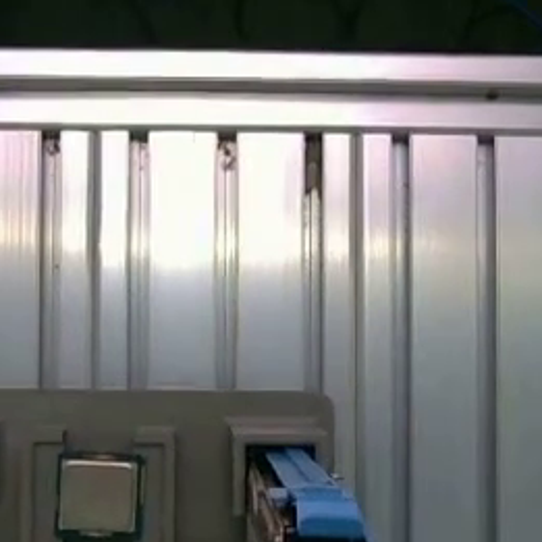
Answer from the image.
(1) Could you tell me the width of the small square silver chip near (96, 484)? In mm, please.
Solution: About 33 millimetres.
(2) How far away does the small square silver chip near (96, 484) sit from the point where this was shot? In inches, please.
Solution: About 13.7 inches.
